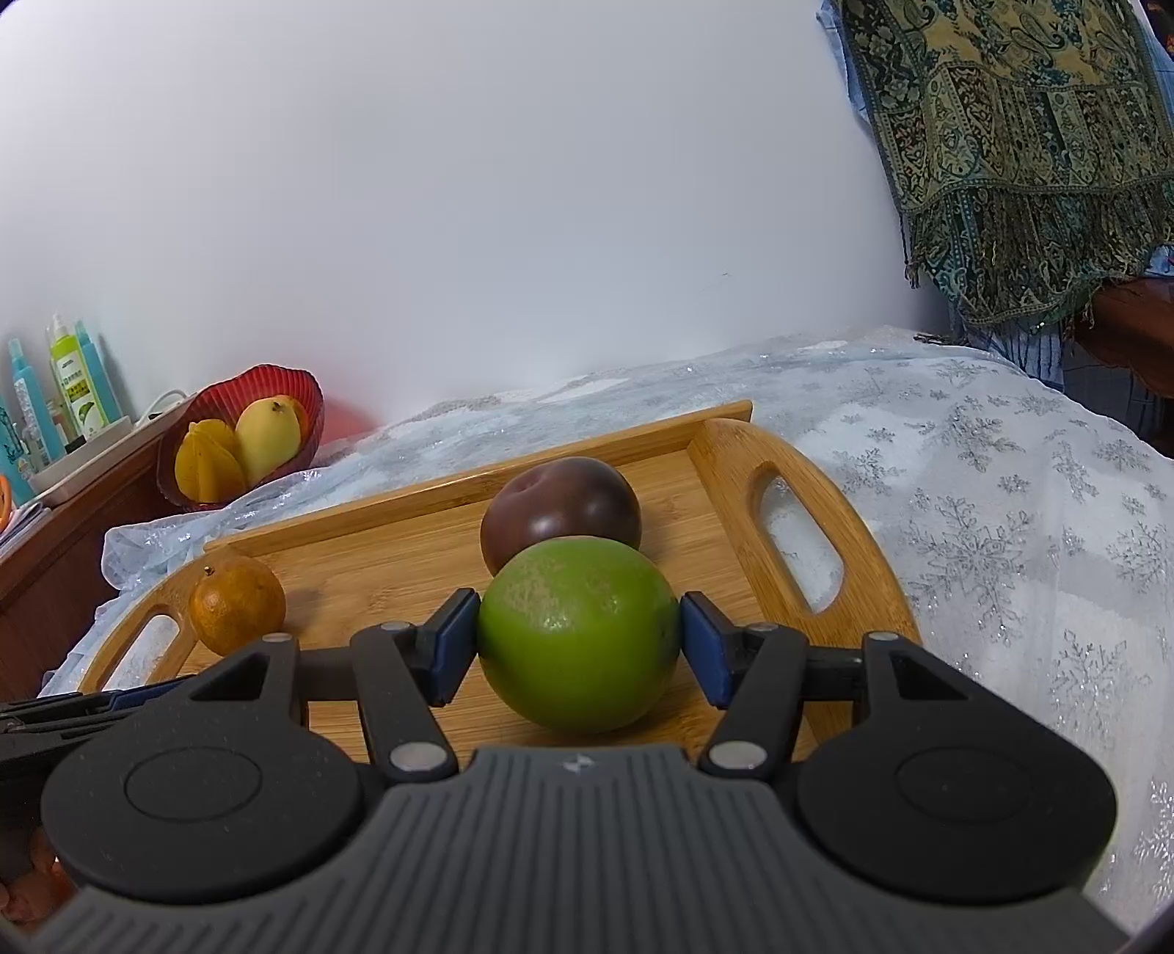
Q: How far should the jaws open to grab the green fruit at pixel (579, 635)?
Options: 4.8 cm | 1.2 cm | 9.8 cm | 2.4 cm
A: 4.8 cm
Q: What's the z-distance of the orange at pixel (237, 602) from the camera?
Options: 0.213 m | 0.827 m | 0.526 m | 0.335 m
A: 0.213 m
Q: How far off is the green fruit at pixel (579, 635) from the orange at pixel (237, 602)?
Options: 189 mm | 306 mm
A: 189 mm
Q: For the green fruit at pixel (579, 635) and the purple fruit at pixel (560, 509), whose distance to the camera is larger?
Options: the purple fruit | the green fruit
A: the purple fruit
